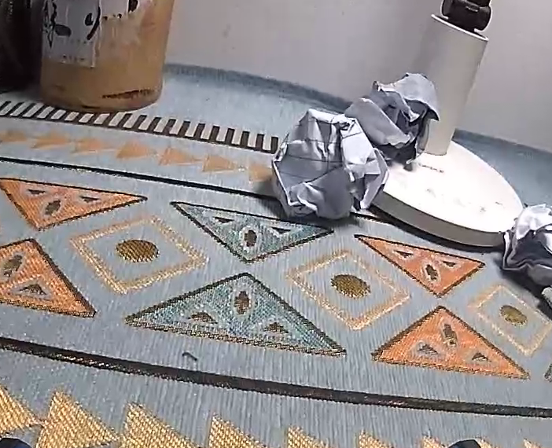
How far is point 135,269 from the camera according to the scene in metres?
0.203

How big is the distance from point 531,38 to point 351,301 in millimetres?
340

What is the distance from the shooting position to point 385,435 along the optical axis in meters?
0.162

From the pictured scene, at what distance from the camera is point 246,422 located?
15.4 cm

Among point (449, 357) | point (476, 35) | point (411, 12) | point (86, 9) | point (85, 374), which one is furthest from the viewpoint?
point (411, 12)

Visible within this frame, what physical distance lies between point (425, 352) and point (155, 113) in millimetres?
249

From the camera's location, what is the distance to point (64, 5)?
0.926ft

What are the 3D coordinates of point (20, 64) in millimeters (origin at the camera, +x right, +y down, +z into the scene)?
(-201, -137, 339)

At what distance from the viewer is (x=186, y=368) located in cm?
16.7

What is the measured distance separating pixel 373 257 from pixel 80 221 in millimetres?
151

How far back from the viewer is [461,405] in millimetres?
184

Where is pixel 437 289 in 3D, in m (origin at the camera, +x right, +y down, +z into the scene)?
(0.087, 0.033, 0.247)

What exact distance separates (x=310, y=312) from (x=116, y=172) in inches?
5.45

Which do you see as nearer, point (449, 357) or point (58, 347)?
point (58, 347)

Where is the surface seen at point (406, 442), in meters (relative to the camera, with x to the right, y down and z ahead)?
(0.050, 0.079, 0.161)

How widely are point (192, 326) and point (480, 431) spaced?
0.417ft

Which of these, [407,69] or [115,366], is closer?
[115,366]

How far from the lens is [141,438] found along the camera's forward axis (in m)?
0.138

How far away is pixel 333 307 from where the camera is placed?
0.213 metres

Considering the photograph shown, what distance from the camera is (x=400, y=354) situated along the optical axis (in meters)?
0.199

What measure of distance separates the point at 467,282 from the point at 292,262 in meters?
0.106

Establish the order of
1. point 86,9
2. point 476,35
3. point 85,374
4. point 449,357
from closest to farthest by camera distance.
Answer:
point 85,374, point 449,357, point 86,9, point 476,35
